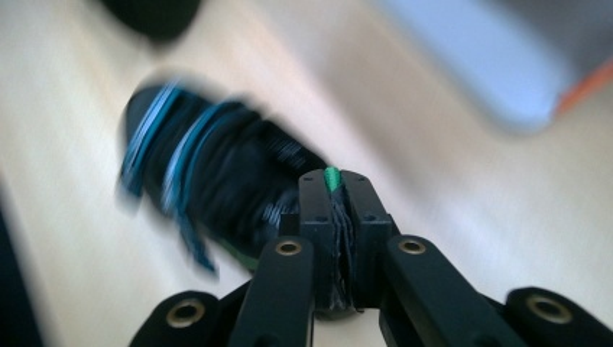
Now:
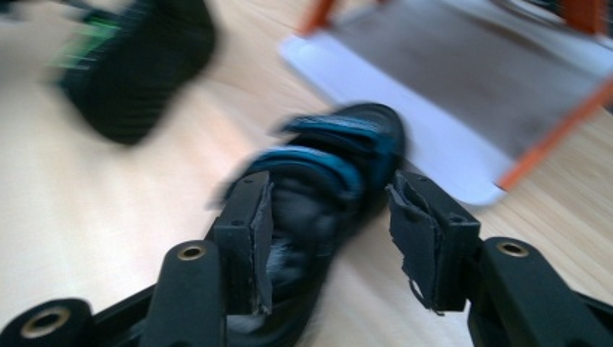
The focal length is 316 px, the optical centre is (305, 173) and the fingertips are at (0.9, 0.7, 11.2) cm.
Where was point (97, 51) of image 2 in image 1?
out of view
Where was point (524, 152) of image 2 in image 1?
[594, 68]
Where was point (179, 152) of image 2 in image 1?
[214, 54]
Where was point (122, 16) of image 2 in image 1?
out of view
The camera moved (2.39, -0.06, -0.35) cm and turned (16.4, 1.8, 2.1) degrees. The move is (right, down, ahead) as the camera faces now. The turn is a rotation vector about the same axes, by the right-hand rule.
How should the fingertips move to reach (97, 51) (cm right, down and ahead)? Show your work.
In image 1: out of view, so can't triangulate
Estimated depth ≈ 22.0 cm
Right of the camera ≈ -14.7 cm
Down from the camera ≈ -8.6 cm
Offset = (right, down, depth) - fingertips = (-14.7, -8.6, 22.0) - (0.9, 0.7, 11.2) = (-15.6, -9.3, 10.8) cm
Between the fingers? no
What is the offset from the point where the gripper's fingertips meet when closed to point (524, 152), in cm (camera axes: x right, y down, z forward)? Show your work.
In image 1: (594, 68)
Lens distortion: small
With the camera's turn undone = (594, 68) rotated by (-16.4, -1.8, -2.1) degrees = (559, 154)
Parallax in x = 559 - 524 = 35 px
Pixels from centre = 559 - 305 = 254 px
Depth = (focal length × move right - pixels from centre × move ahead) / parallax = (316 × 2.39 - 254 × (-0.35)) / 35 = (755.24 - (-88.9)) / 35 = 844.14 / 35 = 24.1 cm
Right of the camera = (x - centre x) × depth / focal length = (524 - 305) × 24.1 / 316 = 16.7 cm
Down from the camera = (y - centre y) × depth / focal length = (152 - 173) × 24.1 / 316 = -1.6 cm
Offset = (right, down, depth) - fingertips = (16.7, -1.6, 24.1) - (0.9, 0.7, 11.2) = (15.8, -2.3, 12.9) cm
Between the fingers? no
